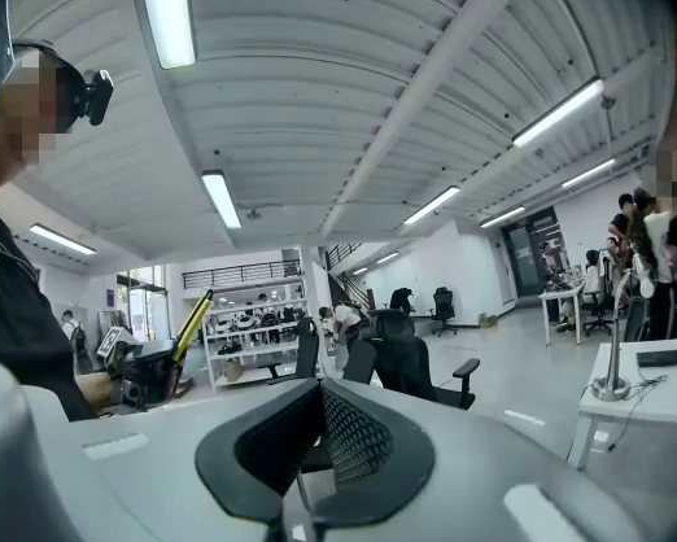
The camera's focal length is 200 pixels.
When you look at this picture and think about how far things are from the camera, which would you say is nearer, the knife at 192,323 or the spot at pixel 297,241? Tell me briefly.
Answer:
the knife at 192,323
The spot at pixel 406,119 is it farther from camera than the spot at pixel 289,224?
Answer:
No
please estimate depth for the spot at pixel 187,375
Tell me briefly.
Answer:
That's 9.9ft.
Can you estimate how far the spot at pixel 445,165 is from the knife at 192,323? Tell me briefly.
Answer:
Straight line: 10.9ft.
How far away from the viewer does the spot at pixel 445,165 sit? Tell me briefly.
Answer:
About 8.3ft.
